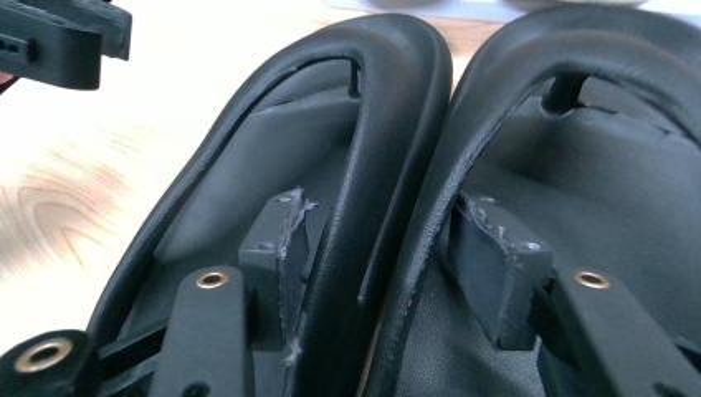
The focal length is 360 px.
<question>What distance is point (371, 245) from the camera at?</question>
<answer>It's 9.2 cm away.</answer>
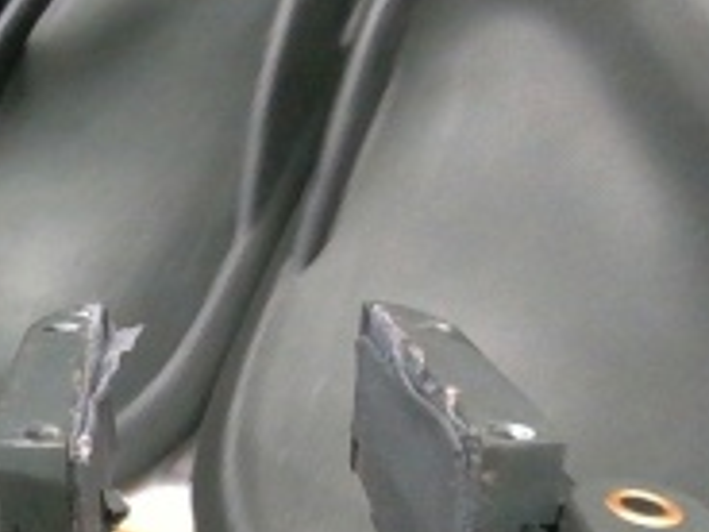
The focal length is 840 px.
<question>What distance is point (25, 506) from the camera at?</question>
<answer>It's 6.8 cm away.</answer>
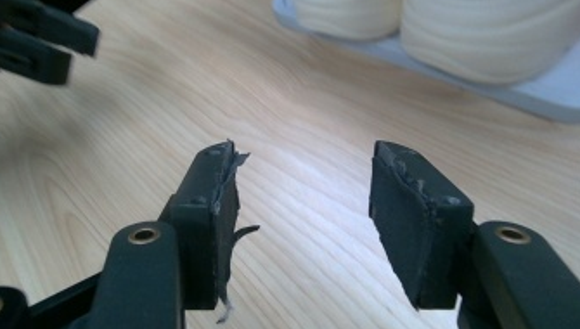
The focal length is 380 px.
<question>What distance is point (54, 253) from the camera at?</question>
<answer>It's 24.3 cm away.</answer>
